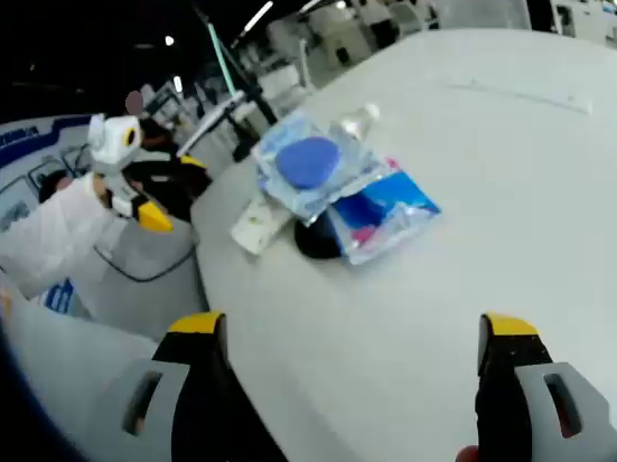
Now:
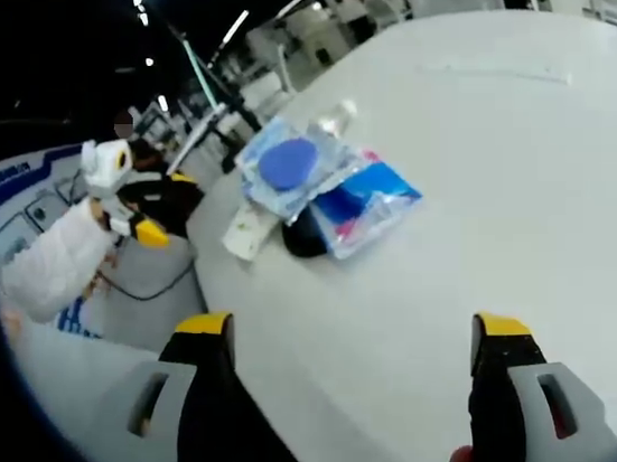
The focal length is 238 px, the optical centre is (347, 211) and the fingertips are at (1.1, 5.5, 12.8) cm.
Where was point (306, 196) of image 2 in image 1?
[327, 199]
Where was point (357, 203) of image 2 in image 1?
[378, 211]
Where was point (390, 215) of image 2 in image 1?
[409, 226]
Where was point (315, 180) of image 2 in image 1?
[336, 183]
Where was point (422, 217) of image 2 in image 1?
[441, 231]
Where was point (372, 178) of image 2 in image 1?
[394, 187]
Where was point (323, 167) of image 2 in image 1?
[345, 170]
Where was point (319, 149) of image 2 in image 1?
[342, 151]
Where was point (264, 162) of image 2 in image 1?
[282, 157]
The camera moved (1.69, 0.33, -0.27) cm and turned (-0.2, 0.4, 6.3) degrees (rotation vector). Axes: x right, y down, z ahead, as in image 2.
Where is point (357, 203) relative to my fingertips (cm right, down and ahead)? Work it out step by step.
In image 1: (378, 211)
Lens distortion: small
Corrected for the turn = (378, 211) rotated by (0.2, -0.4, -6.3) degrees = (376, 207)
Parallax in x = 376 - 357 = 19 px
Pixels from centre = 376 - 347 = 29 px
Depth = (focal length * move right - pixels from centre * move ahead) / parallax = (238 * 1.69 - 29 * (-0.27)) / 19 = (402.22 - (-7.83)) / 19 = 410.05 / 19 = 21.6 cm
Right of the camera = (x - centre x) * depth / focal length = (357 - 347) * 21.6 / 238 = 0.9 cm
Down from the camera = (y - centre y) * depth / focal length = (203 - 211) * 21.6 / 238 = -0.7 cm
Offset = (right, down, depth) - fingertips = (0.9, -0.7, 21.6) - (1.1, 5.5, 12.8) = (-0.2, -6.2, 8.8) cm
If I closed now, would that point be between the fingertips? no
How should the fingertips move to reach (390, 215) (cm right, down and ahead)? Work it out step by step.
In image 1: (409, 226)
Lens distortion: too large to triangulate
Estimated depth ~ 21.2 cm
Right of the camera = (x - centre x) * depth / focal length = (390 - 347) * 21.2 / 238 = 3.8 cm
Down from the camera = (y - centre y) * depth / focal length = (215 - 211) * 21.2 / 238 = 0.4 cm
Offset = (right, down, depth) - fingertips = (3.8, 0.4, 21.2) - (1.1, 5.5, 12.8) = (2.7, -5.1, 8.4) cm
If I closed now, would that point be between the fingertips? no
